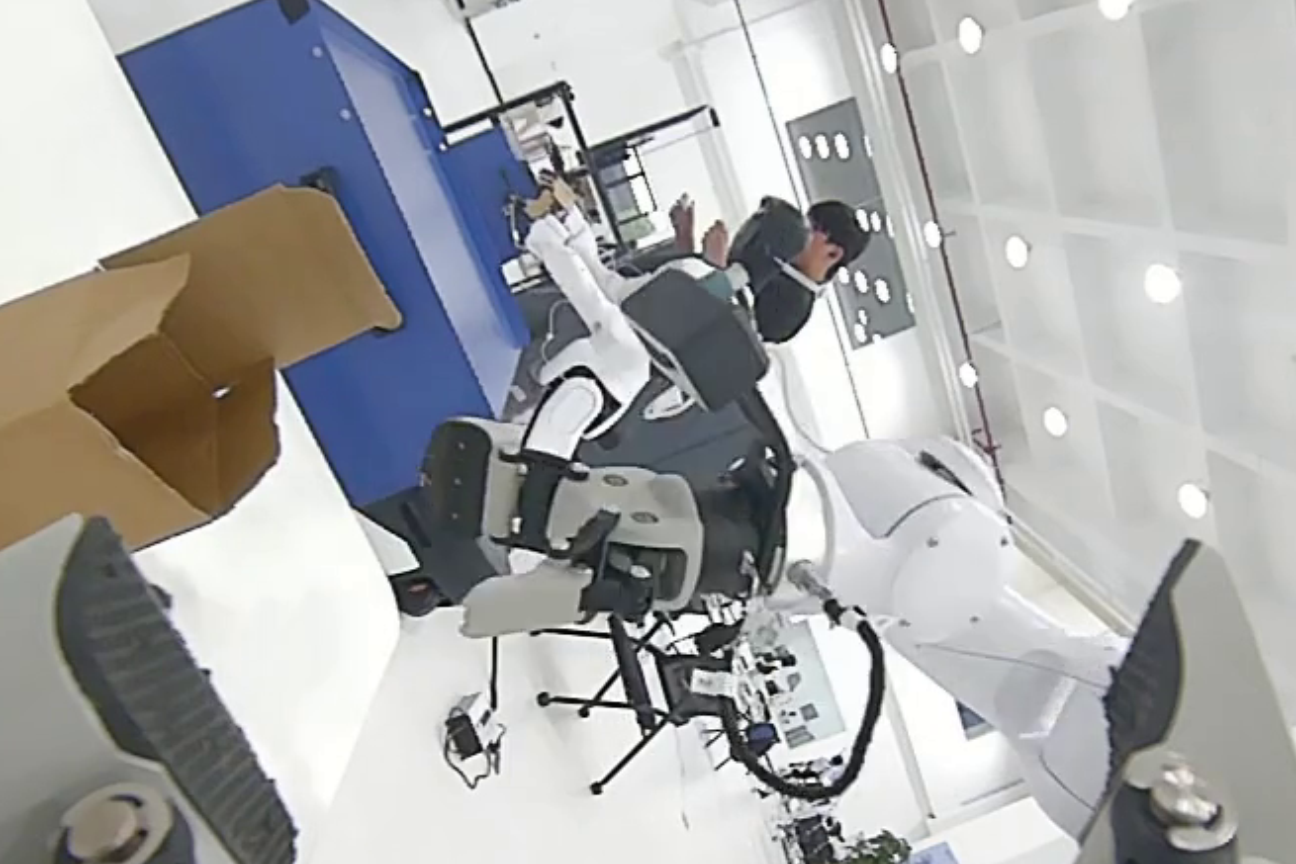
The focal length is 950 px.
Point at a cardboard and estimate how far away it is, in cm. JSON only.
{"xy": [40, 447], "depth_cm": 33.0}
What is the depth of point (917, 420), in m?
6.947
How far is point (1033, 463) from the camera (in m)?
7.108
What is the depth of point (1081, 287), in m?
5.804
